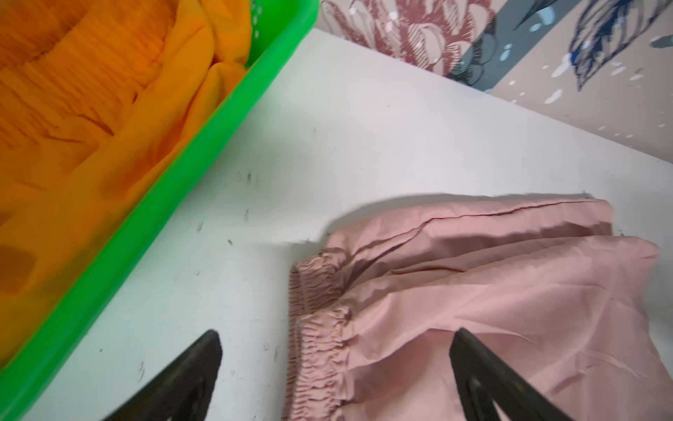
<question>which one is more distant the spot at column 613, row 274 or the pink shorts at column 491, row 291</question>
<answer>The farther one is the spot at column 613, row 274.</answer>
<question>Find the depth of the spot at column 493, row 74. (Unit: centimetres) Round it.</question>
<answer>It's roughly 38 centimetres from the lens.</answer>
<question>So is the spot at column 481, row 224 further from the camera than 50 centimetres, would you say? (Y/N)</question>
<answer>N</answer>
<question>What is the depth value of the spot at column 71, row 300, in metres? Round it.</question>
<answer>It's roughly 0.10 metres from the lens.</answer>
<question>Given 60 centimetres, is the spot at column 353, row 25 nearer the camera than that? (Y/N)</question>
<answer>Y</answer>
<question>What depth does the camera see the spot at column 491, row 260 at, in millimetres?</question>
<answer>Maybe 267 millimetres.</answer>
